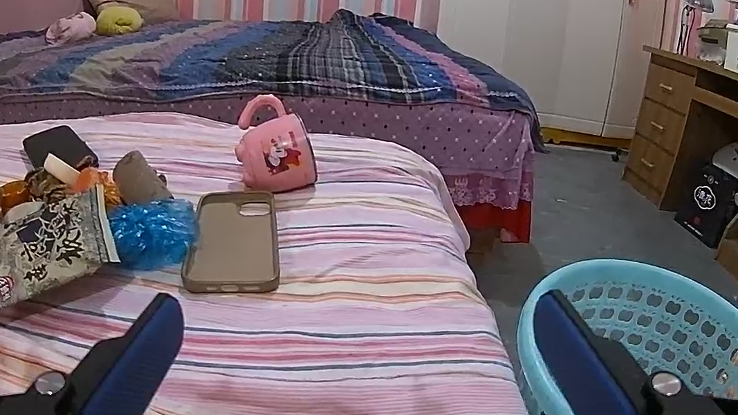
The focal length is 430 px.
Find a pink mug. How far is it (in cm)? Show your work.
Position in the image: (276, 153)
Endpoints: (236, 154), (306, 133)
Apparent size = √((306 − 236)² + (154 − 133)²) = 73 px
Real size ≈ 7.6 cm
Depth = focal length × real size / apparent size = 430 × 7.6 / 73 = 44.8 cm
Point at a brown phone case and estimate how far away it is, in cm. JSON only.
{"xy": [234, 256], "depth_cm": 33.1}
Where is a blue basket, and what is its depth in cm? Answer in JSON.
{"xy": [675, 325], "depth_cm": 31.1}
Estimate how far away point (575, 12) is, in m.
2.20
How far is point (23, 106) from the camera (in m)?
0.97
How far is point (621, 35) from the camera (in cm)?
222.8
